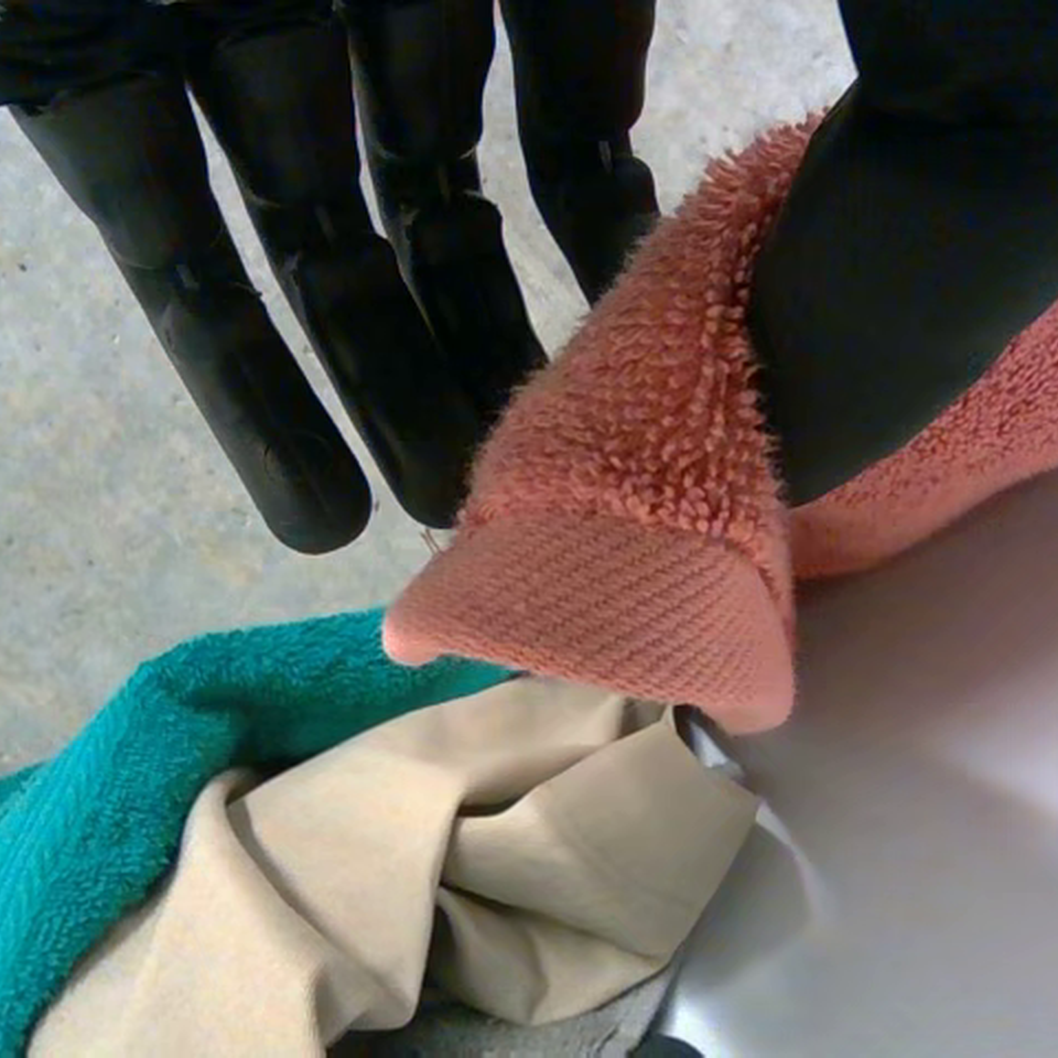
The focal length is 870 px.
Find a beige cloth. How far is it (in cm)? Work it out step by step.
Position in the image: (523, 843)
Edge pixels: (147, 904), (752, 821)
Apparent span = sqrt((752 - 147)^2 + (904 - 821)^2) = 611 px
Actual span ≈ 14.8 cm
Depth = focal length * actual span / apparent span = 870 * 14.8 / 611 = 21.1 cm
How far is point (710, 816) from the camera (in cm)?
21.3
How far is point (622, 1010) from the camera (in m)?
0.208
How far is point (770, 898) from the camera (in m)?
0.214
